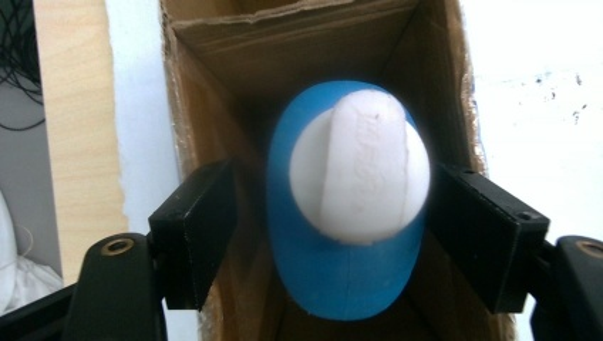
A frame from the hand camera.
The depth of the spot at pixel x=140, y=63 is 288 millimetres.
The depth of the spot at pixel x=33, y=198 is 1004 millimetres.
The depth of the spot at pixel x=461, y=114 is 101 millimetres.
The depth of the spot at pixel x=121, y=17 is 292 millimetres.
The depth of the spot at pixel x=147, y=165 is 283 millimetres.
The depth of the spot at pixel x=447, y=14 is 102 millimetres.
